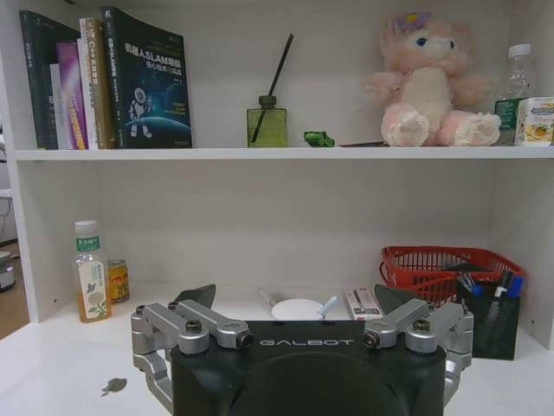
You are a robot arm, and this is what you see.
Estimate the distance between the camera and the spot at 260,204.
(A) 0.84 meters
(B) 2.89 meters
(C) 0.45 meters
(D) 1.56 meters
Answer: A
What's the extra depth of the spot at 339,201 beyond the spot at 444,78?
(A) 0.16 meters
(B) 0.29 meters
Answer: A
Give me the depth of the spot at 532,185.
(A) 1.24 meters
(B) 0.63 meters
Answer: B
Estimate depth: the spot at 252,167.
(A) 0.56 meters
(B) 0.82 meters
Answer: B
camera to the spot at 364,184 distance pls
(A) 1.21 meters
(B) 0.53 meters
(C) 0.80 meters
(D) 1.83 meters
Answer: C
